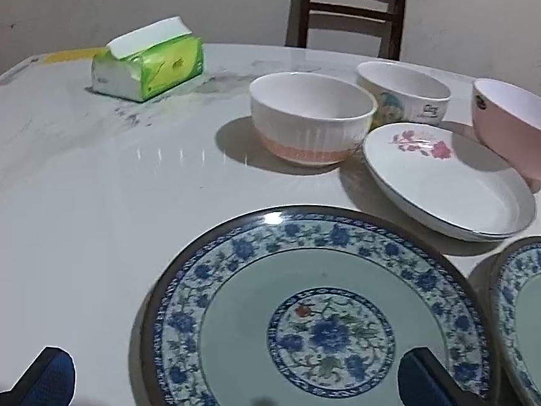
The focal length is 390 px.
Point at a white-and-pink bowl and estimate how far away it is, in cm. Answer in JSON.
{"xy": [308, 119], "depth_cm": 28.0}
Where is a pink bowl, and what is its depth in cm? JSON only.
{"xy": [518, 125], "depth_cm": 27.8}
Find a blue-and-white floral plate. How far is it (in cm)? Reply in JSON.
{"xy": [277, 332], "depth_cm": 20.7}
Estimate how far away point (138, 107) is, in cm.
43.9
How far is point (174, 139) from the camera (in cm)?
37.4
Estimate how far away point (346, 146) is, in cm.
30.5
